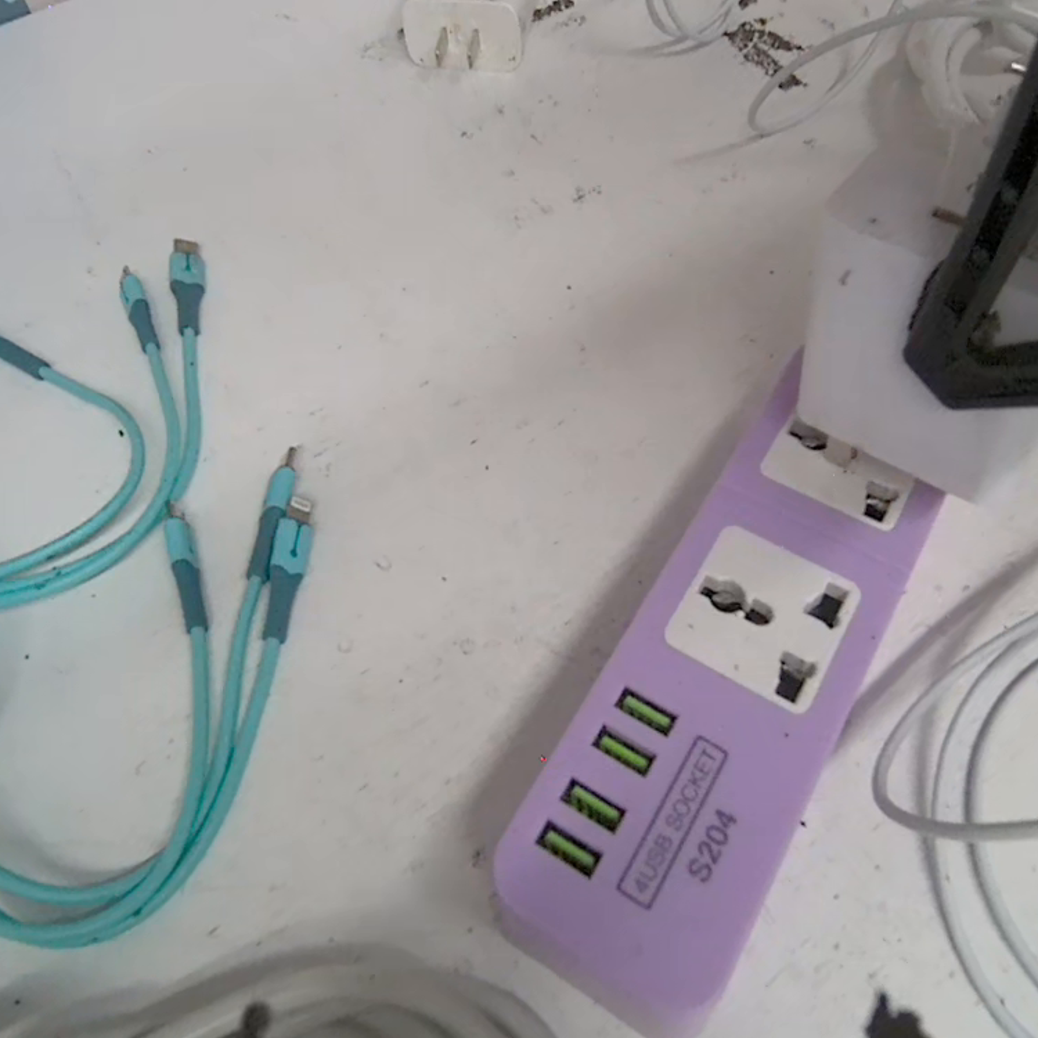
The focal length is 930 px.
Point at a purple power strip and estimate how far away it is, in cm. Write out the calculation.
Location: (635, 861)
Edges: (621, 642), (827, 756)
Size in the image = sqrt((827 - 621)^2 + (756 - 642)^2) = 235 px
Physical size ≈ 4.8 cm
Depth = focal length * physical size / size in the image = 930 * 4.8 / 235 = 19.0 cm
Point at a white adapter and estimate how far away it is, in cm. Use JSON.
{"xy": [469, 2], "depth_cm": 35.3}
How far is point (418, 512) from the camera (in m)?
0.26
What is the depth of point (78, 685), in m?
0.24
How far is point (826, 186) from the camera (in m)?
0.33
